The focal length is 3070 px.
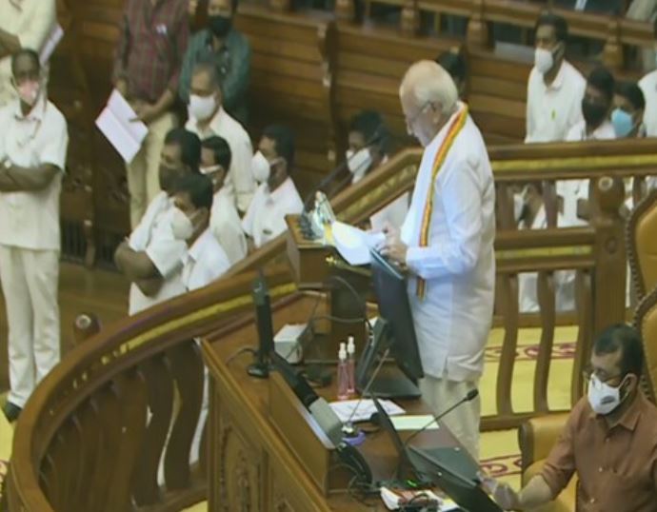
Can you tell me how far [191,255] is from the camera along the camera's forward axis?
12.1 metres

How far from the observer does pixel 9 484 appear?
882 centimetres

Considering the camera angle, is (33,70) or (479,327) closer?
(479,327)

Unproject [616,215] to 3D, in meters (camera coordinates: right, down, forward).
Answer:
(1.11, -0.16, 11.84)

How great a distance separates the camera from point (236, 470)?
31.7 ft

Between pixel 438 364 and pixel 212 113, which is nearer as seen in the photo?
pixel 438 364

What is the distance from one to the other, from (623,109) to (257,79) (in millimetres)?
4681

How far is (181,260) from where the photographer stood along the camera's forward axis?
12.3 m

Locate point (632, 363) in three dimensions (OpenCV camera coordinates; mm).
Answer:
(819, 288, 8268)

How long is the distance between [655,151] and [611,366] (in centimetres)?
460

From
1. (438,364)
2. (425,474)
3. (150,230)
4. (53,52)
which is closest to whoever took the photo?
(425,474)

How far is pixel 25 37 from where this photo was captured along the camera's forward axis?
17569 millimetres

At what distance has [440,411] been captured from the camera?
9.58 m

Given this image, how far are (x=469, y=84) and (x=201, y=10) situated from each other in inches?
100

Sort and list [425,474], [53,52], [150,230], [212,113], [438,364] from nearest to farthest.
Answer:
[425,474] < [438,364] < [150,230] < [212,113] < [53,52]

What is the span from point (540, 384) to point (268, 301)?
116 inches

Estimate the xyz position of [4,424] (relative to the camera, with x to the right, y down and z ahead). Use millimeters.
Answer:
(-1499, 781, 14201)

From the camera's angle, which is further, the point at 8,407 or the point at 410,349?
the point at 8,407

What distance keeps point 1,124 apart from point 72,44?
5.84m

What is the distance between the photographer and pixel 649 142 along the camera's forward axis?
41.9 ft

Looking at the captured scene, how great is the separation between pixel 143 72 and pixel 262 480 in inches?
354

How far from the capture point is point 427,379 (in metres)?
9.54

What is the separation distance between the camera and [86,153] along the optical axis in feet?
67.2
